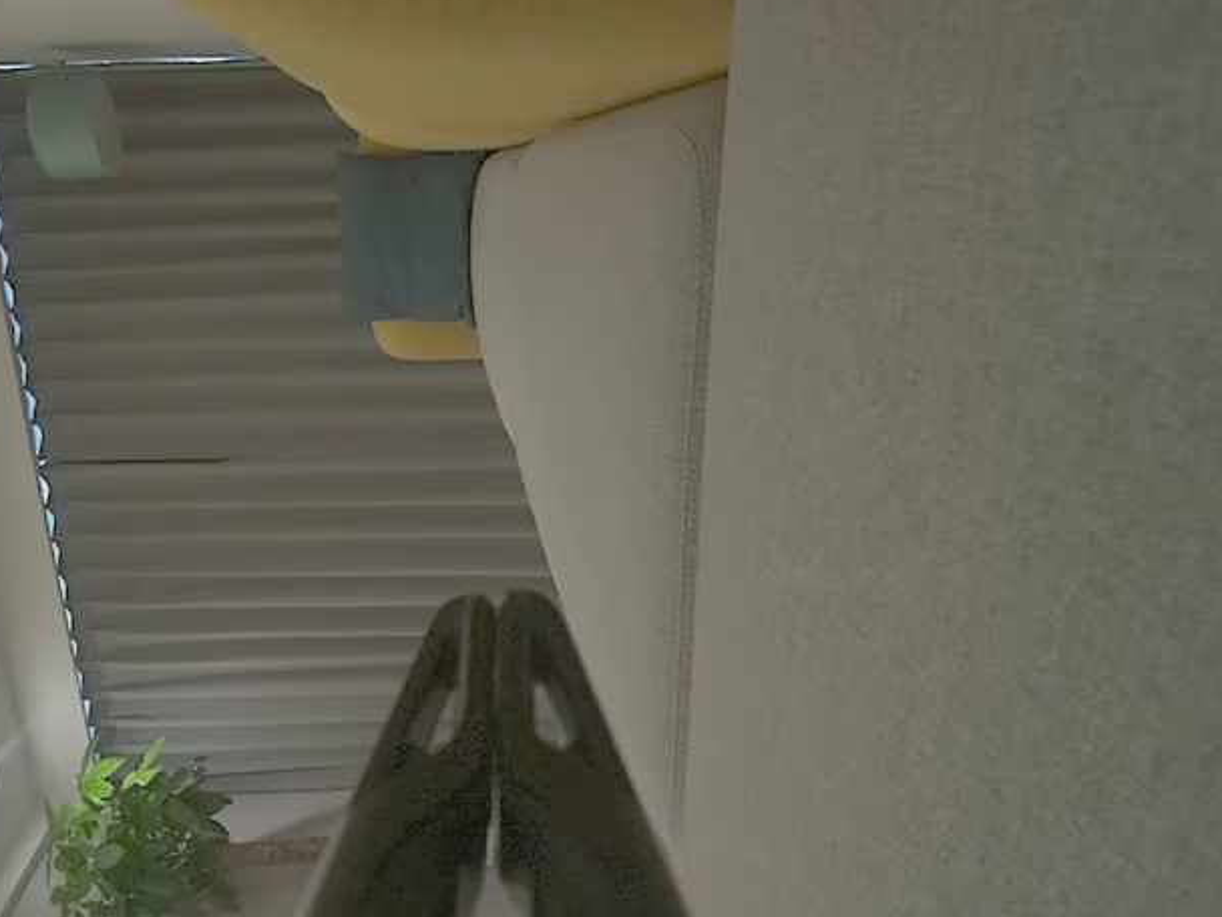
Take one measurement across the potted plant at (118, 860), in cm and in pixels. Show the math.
True size ≈ 66.8 cm
Opposite edges: (58, 912), (204, 789)
Size in pixels = √((204 − 58)² + (912 − 789)²) = 191 px
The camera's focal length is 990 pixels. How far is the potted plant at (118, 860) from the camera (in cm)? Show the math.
Distance = focal length × true size / size in pixels = 990 × 66.8 / 191 = 346.2 cm
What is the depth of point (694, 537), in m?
0.652
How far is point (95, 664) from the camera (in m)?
4.232
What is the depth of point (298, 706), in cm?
432.3
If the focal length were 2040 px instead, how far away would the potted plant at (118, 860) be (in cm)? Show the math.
Distance = focal length × true size / size in pixels = 2040 × 66.8 / 191 = 713.5 cm
